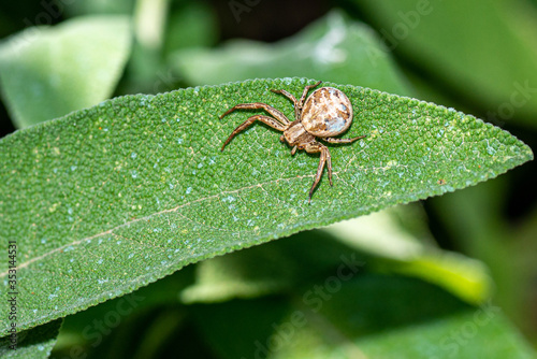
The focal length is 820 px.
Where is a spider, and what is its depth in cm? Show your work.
Location: (306, 123)
Endpoints: (220, 116), (364, 135)
Apparent size = √((364 − 220)² + (135 − 116)²) = 145 px
Actual size ≈ 1.5 cm
Distance = focal length × actual size ÷ apparent size = 820 × 1.5 ÷ 145 = 8.5 cm
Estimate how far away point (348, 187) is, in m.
0.075
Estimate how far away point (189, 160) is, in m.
0.077
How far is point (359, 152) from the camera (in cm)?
7.7
